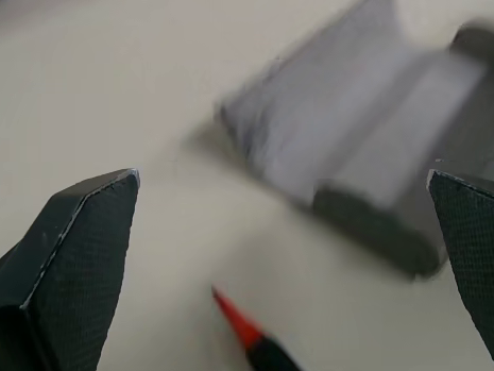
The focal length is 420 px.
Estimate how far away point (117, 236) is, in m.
0.085
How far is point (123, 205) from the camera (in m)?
0.090
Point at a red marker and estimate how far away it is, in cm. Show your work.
Position in the image: (274, 368)
Edge pixels: (248, 360), (272, 339)
Size in the image = sqrt((272 - 248)**2 + (360 - 339)**2) = 32 px
Actual size ~ 1.1 cm
Distance from the camera = focal length * actual size / size in the image = 420 * 1.1 / 32 = 14.4 cm
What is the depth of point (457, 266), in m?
0.089
